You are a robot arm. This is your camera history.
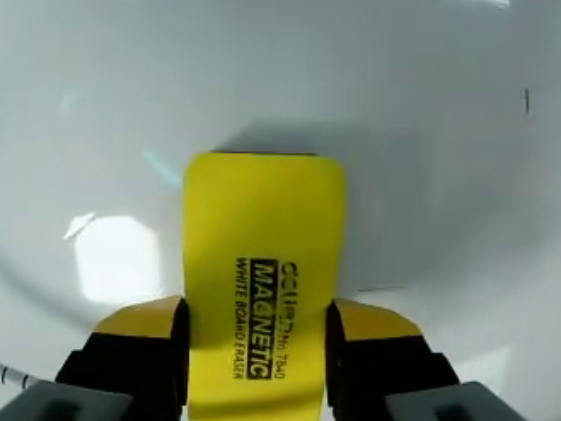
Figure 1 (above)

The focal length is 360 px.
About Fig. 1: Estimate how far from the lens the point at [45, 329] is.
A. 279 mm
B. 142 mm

B.

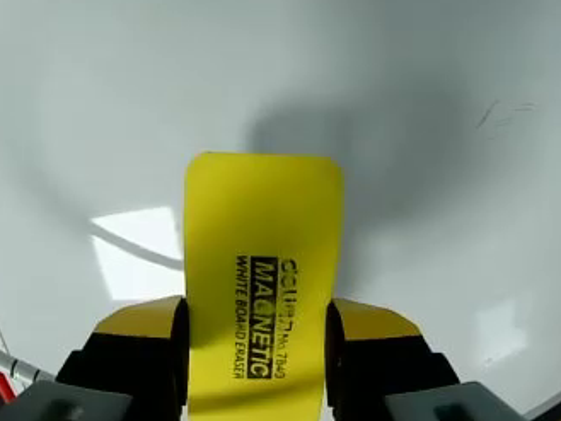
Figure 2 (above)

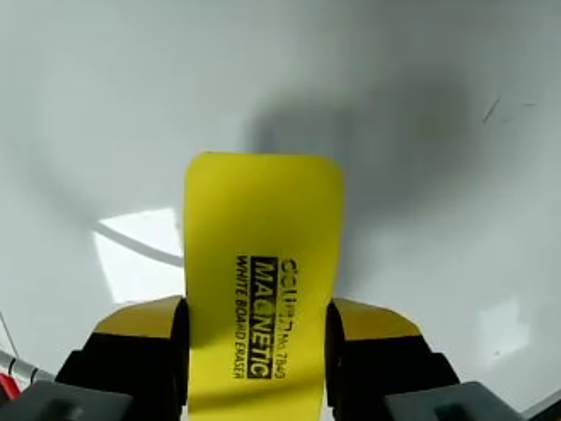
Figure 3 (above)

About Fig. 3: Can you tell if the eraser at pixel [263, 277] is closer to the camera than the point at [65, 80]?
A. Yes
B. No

A.

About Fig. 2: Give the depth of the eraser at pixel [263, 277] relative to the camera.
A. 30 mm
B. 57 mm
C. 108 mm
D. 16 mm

C.

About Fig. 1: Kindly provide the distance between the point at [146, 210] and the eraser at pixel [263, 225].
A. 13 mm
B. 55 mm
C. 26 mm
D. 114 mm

B.

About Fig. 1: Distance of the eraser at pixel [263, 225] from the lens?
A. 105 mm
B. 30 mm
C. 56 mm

A.

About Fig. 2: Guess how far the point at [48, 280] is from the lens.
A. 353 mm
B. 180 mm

B.

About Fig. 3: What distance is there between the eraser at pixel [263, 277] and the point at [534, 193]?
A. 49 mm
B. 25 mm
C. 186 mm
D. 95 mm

C.

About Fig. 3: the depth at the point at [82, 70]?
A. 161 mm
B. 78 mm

A.

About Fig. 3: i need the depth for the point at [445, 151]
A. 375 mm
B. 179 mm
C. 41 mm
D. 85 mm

B.

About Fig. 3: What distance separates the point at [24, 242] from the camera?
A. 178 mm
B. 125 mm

A.

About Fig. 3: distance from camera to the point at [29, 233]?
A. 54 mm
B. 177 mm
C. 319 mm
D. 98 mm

B.

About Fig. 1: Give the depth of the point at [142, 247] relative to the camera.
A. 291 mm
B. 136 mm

B.

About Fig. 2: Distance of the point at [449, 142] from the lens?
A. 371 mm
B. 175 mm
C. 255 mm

B.

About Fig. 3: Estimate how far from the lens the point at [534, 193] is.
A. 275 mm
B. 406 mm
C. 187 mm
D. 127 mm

C.

